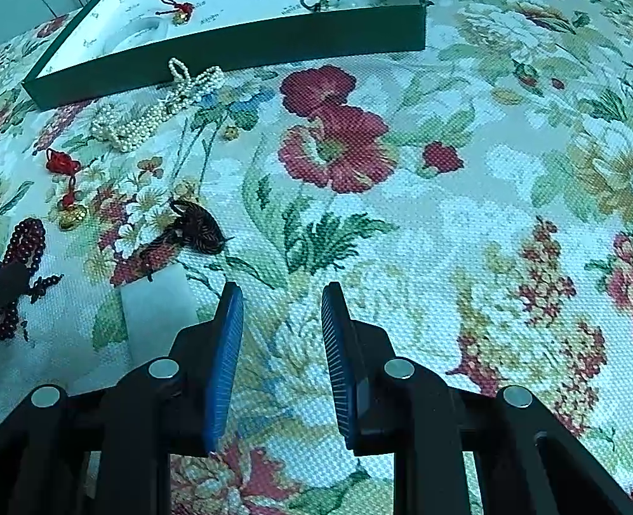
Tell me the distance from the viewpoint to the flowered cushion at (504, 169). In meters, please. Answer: 0.18 meters
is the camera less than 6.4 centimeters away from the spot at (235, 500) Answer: no
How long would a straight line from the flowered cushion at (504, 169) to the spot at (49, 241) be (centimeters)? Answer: 26 centimeters
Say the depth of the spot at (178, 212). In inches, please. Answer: 7 inches
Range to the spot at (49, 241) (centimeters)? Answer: 20 centimeters
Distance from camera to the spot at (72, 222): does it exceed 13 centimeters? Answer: yes
